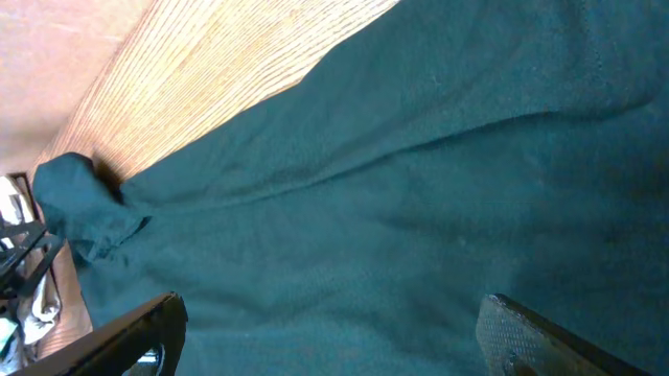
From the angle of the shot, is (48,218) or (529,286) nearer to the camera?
(529,286)

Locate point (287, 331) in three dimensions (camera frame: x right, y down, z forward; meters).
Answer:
(-0.031, 0.104, 0.243)

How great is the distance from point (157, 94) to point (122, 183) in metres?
0.103

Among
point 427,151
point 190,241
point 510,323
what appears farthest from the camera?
point 190,241

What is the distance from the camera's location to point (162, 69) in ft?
1.048

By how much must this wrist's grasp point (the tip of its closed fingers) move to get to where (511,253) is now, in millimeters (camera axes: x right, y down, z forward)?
(84, -4, 62)

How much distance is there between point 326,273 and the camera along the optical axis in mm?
220

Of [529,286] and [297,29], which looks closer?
[529,286]

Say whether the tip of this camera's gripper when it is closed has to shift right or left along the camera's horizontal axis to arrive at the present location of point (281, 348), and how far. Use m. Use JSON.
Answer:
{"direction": "left", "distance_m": 0.036}

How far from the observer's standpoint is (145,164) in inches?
13.71

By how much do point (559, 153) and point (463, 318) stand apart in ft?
0.298

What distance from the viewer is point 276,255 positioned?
0.245 metres

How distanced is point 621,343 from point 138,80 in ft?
1.367

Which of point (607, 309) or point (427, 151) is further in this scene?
point (427, 151)

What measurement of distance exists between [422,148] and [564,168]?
6.3cm

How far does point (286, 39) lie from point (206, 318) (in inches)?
9.53

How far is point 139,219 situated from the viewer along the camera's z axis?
336mm

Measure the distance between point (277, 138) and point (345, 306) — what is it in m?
0.121

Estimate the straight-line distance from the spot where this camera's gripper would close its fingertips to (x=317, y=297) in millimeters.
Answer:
137

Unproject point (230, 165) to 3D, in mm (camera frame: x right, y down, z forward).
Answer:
(-80, -17, 268)

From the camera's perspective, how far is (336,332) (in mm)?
219

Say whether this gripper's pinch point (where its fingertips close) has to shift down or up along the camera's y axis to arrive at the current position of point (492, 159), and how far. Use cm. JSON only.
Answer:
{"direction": "up", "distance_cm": 4.8}

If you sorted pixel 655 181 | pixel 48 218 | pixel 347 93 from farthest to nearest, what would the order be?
pixel 48 218 → pixel 347 93 → pixel 655 181

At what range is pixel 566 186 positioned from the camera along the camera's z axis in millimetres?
143

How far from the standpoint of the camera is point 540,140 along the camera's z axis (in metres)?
0.147

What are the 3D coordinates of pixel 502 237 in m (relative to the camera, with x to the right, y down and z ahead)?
(0.080, 0.024, 0.159)

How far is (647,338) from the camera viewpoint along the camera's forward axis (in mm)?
131
